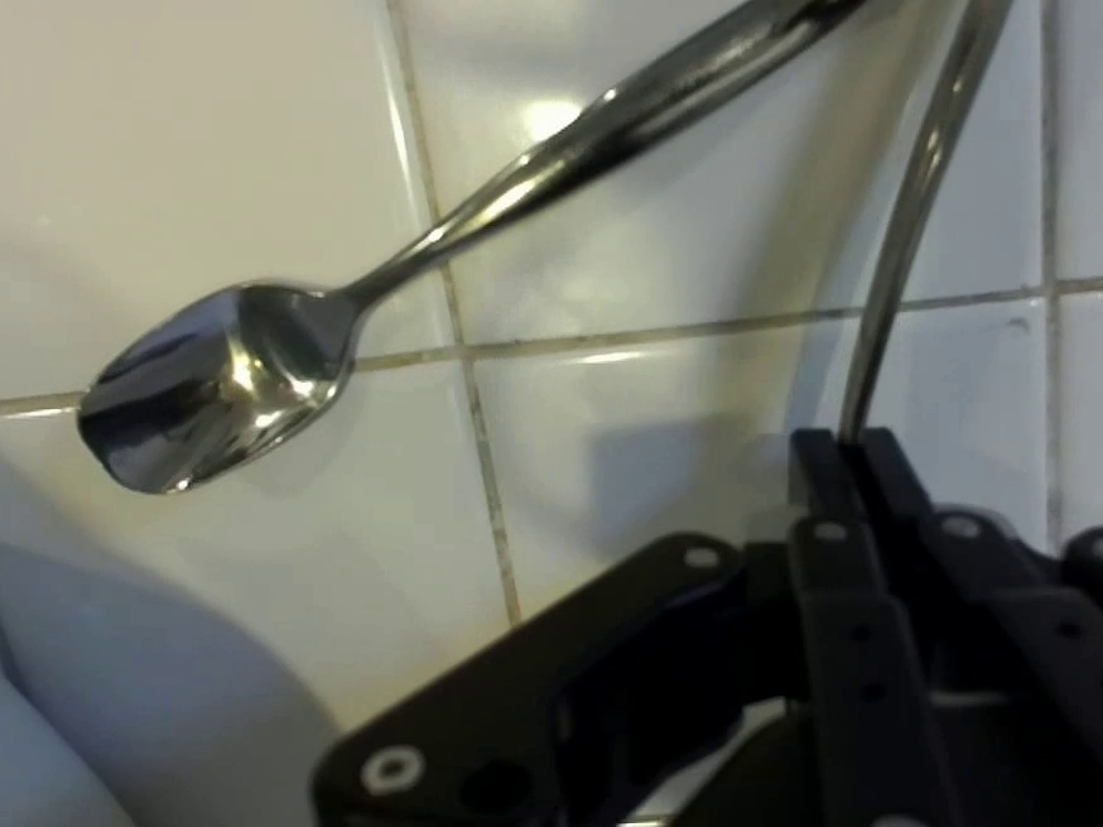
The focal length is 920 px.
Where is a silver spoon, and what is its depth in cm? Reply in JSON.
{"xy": [576, 159], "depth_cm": 17.0}
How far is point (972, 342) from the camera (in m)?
0.181
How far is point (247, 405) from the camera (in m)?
0.172
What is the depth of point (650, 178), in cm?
17.3
